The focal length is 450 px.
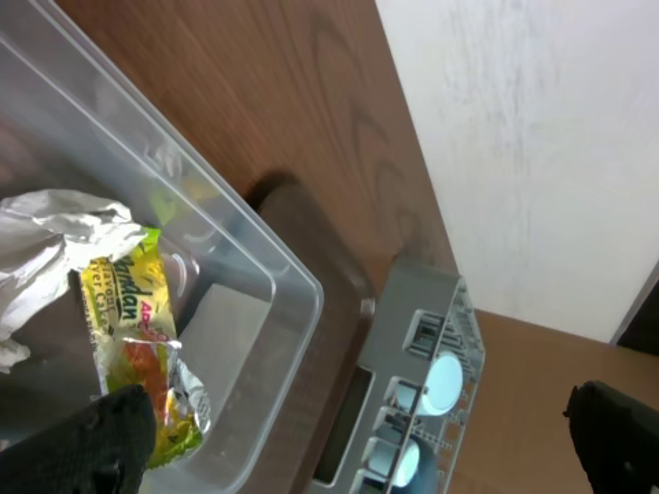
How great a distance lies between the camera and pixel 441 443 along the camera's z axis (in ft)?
3.062

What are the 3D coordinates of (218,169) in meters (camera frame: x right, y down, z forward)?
(-0.079, -0.056, 0.326)

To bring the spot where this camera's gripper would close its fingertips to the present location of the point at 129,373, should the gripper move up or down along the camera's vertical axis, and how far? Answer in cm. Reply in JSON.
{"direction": "down", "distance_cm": 2.5}

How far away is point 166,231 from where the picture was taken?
0.292 m

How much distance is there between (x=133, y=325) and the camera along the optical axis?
9.59 inches

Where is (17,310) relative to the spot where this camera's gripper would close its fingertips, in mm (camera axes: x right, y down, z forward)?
(-139, -7, 103)

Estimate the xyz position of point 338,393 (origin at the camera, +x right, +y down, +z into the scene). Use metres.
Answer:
(0.012, 0.187, 0.571)

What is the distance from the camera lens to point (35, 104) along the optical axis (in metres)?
0.216

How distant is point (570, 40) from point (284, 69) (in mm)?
274

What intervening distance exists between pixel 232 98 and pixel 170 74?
0.175 feet

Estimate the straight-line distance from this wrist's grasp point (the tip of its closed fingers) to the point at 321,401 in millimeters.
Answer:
471

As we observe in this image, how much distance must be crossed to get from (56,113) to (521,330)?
3.806ft

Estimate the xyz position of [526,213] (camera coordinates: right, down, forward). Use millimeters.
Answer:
(317, -54, 698)

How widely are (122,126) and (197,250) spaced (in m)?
0.150

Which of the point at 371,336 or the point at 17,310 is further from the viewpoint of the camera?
the point at 371,336

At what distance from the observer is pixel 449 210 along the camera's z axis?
0.787m

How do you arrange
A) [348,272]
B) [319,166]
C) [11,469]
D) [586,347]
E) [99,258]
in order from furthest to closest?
[586,347]
[348,272]
[319,166]
[99,258]
[11,469]

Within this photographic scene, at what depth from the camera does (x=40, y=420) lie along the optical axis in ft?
0.793

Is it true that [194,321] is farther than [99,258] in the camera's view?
Yes

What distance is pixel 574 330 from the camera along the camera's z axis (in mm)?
1066

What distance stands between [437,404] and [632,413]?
0.620 metres

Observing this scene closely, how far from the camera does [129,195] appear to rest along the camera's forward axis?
26.4 cm

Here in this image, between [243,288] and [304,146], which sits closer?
[243,288]

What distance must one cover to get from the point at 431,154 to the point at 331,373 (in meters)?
0.349

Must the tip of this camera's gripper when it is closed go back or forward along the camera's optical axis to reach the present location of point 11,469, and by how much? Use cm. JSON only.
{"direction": "back", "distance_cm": 3.2}

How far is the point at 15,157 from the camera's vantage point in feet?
0.705

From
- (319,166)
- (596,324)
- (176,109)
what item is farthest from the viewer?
(596,324)
